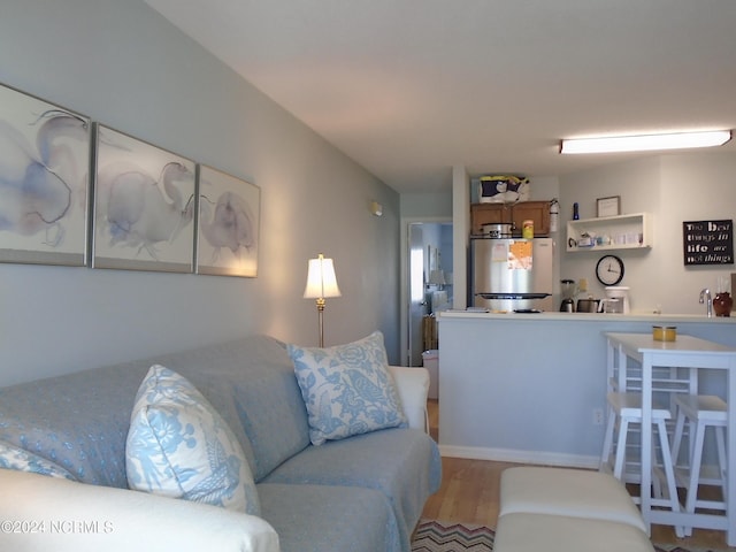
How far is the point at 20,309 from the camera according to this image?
173 centimetres

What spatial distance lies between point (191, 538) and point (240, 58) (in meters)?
2.51

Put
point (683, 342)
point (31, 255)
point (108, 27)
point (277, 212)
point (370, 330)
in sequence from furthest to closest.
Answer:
point (370, 330), point (277, 212), point (683, 342), point (108, 27), point (31, 255)

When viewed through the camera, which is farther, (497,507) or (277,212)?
(277,212)

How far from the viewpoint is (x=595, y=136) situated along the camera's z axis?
4309mm

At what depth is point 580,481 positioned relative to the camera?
1.97 meters

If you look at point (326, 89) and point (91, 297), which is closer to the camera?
point (91, 297)

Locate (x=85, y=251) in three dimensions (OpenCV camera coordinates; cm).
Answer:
(-101, -9, 195)

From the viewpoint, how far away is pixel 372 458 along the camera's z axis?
216 cm

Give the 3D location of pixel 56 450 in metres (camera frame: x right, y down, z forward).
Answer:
(-0.75, 0.42, 1.32)

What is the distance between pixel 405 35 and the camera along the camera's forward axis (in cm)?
256

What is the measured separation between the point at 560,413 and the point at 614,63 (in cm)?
223

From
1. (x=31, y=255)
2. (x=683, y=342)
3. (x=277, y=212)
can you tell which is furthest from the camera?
(x=277, y=212)

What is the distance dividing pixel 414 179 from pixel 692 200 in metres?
2.71

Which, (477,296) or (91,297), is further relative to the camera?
(477,296)

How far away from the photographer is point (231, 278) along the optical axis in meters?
2.97

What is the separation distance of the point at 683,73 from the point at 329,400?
262 centimetres

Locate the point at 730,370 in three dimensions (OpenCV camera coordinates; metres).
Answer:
(1.64, 0.43, 2.48)

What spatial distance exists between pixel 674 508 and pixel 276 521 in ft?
6.83

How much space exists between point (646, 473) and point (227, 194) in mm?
2472

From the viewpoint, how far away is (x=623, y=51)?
275 centimetres

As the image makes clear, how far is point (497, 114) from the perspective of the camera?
12.3 ft

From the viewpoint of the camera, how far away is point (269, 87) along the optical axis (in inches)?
128
